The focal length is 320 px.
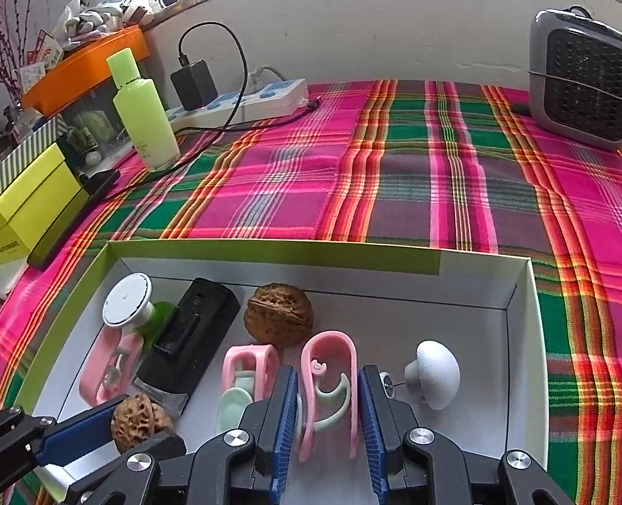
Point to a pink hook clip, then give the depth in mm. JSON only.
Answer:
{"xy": [329, 389], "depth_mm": 114}

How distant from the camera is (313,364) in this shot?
116mm

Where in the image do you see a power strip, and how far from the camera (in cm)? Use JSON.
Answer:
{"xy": [248, 98], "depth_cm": 37.2}

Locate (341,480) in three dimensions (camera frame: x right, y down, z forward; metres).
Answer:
(0.011, 0.084, 0.098)

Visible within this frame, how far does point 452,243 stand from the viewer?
6.62 inches

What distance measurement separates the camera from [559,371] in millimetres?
103

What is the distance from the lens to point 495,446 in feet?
0.297

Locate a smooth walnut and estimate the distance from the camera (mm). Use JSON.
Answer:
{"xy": [279, 315], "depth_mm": 131}

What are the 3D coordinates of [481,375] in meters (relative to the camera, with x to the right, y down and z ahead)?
(0.070, 0.049, 0.112)

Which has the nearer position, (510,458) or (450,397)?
(510,458)

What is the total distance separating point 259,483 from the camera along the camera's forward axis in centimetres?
6.1

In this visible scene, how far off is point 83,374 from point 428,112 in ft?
1.191

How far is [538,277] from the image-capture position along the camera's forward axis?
0.139 metres

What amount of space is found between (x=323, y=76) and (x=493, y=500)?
0.573m

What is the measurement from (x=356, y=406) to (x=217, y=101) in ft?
1.424

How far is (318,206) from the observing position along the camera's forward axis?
21.5 cm

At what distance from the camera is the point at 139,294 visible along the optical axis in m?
0.147

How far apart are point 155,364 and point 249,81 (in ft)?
1.263

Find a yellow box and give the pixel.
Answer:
[28,210]

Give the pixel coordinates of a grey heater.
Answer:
(583, 84)

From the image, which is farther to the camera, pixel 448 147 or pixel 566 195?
pixel 448 147

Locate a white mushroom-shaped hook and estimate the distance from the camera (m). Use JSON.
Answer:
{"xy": [434, 372], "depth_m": 0.098}
